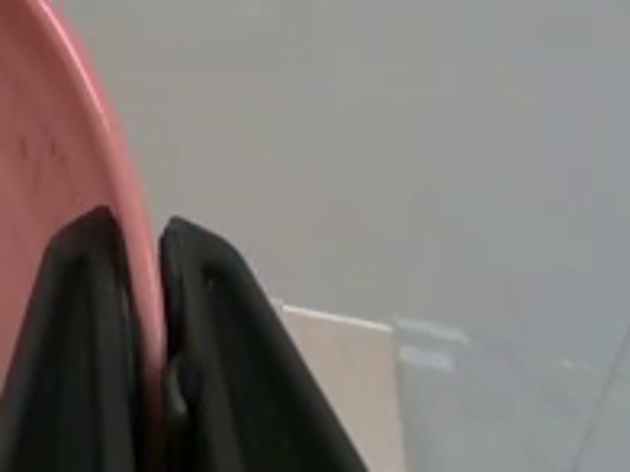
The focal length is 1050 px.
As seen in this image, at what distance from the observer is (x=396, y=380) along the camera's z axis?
75.2 cm

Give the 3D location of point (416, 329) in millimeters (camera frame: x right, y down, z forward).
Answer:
(69, 71, 818)

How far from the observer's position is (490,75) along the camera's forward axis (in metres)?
0.722

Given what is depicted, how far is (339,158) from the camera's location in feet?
2.474

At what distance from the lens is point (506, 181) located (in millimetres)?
758

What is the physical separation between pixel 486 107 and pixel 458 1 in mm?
75

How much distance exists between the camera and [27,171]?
13.1cm

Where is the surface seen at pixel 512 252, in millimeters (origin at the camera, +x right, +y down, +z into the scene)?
(131, 13, 785)

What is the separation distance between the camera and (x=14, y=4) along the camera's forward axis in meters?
0.124

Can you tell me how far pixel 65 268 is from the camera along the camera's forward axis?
0.105 metres

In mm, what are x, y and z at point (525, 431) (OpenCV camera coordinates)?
(154, 152, 856)

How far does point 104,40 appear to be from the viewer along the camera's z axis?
70.7 cm

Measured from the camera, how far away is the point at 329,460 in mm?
88

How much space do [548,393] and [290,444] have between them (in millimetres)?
775

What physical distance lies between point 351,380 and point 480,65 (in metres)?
0.222
